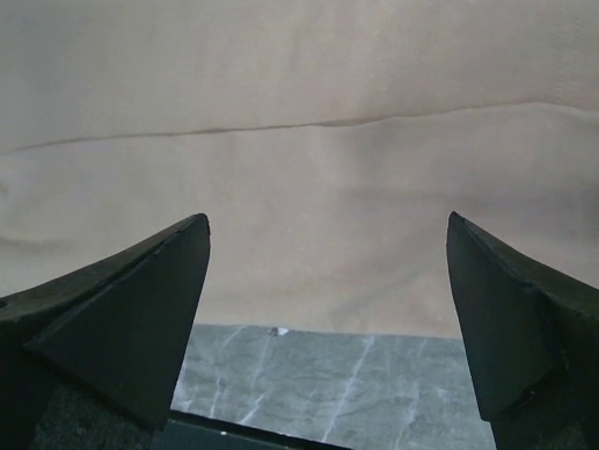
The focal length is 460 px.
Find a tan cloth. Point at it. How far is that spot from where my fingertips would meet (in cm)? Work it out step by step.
Where the fingertips would meet: pixel (325, 226), depth ≈ 14.9 cm
Tan cloth: pixel (328, 217), depth ≈ 22.4 cm
Forward = object depth - fingertip depth = 22.4 - 14.9 = 7.5 cm
Right of the fingertips ≈ -0.1 cm
Down from the fingertips ≈ 0.5 cm
Total distance = √(forward² + right² + down²) = √(7.5² + (-0.1)² + 0.5²) = 7.5 cm
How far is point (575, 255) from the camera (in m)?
0.19
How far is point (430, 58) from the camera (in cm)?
19.1
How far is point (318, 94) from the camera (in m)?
0.21
